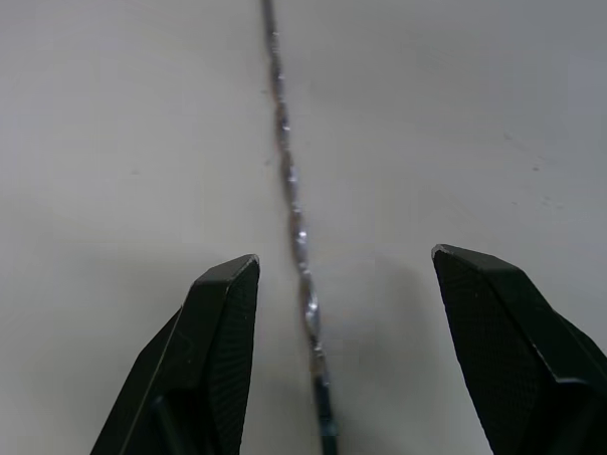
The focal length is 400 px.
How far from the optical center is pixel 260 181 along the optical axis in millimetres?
137

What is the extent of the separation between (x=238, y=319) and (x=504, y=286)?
0.159 feet

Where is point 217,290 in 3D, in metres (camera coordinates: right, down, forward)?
(-0.015, 0.011, 0.072)

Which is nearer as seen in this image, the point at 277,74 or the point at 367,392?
the point at 367,392

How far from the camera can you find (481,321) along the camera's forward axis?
0.073 meters

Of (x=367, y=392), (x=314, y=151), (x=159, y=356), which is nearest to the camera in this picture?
(x=159, y=356)

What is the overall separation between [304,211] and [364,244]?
23 mm

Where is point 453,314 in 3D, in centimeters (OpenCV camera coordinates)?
(3.3, 1.9, 8.7)

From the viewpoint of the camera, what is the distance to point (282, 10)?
0.550 ft

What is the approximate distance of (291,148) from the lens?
0.141 metres

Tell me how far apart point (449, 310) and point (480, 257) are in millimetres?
15

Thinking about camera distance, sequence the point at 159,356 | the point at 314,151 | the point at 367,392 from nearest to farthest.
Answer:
the point at 159,356
the point at 367,392
the point at 314,151

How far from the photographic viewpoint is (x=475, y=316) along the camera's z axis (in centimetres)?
7.5

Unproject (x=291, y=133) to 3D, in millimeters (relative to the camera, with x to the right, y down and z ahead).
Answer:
(-4, -34, 144)

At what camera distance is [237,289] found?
77mm

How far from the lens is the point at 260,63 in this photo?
157mm

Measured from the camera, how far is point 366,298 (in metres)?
0.118

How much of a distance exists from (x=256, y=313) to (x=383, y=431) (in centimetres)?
4.7

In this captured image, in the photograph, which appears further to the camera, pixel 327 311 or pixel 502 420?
pixel 327 311

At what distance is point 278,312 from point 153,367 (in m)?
0.059

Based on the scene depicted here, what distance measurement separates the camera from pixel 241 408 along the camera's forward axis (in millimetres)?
74

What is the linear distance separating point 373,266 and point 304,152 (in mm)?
48

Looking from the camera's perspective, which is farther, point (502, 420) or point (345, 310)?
point (345, 310)
